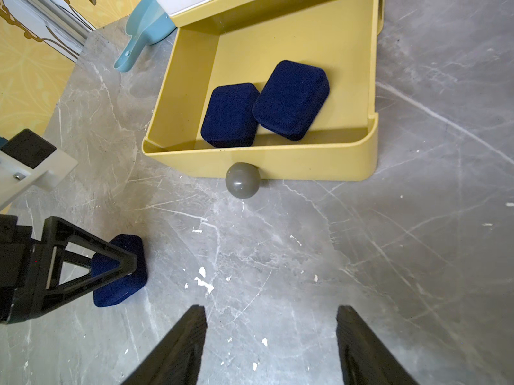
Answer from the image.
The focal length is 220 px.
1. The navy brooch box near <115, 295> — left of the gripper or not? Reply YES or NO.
YES
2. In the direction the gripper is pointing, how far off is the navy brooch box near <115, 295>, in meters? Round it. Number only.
0.09
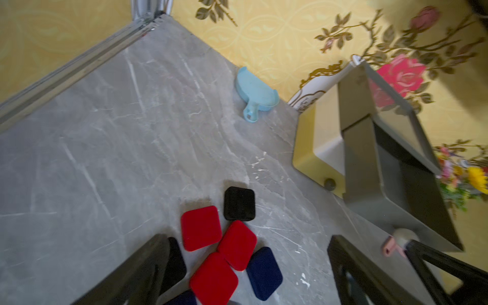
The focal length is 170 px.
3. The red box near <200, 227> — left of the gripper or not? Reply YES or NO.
YES
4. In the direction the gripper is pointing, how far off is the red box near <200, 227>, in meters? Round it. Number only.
0.12
